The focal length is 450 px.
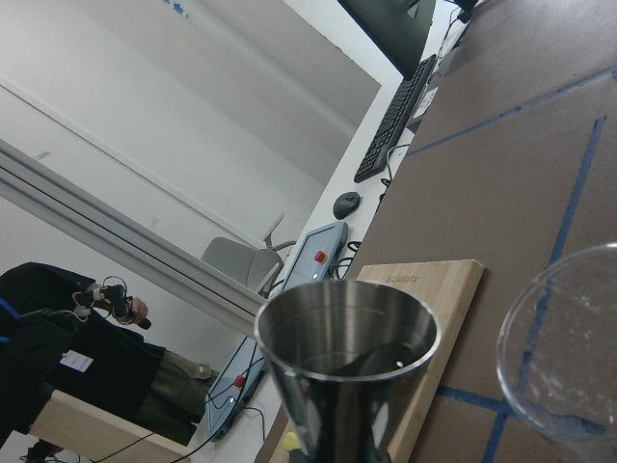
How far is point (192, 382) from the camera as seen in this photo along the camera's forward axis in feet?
5.325

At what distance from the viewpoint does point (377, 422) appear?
0.144m

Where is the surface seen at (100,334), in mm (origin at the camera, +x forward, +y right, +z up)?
(1554, -722, -347)

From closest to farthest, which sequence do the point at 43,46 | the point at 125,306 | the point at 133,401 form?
1. the point at 125,306
2. the point at 133,401
3. the point at 43,46

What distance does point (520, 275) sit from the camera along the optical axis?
1.454 ft

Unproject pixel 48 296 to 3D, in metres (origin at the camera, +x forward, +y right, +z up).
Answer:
(1.635, -0.951, -0.229)

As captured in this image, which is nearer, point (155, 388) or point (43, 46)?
point (155, 388)

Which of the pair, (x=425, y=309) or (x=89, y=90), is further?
(x=89, y=90)

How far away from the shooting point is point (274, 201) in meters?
2.778

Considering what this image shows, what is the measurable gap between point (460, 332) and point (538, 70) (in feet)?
1.307

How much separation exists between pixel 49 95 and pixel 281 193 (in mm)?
1359

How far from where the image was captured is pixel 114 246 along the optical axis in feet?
1.998

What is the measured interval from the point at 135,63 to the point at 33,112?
1.978ft

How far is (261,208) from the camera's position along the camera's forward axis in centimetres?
274.1

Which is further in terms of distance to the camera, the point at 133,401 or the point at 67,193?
the point at 133,401

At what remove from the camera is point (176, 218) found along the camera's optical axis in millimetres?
2538

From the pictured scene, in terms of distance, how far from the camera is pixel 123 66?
2516 millimetres

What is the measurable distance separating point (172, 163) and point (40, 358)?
1636mm

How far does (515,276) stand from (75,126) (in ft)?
8.146

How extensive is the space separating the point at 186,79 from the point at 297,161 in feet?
2.689

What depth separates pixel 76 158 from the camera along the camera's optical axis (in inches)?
93.30

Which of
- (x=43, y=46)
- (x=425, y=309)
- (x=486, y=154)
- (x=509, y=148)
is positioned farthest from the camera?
(x=43, y=46)

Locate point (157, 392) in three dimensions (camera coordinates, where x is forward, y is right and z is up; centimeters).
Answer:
(156.4, -52.8, -55.1)
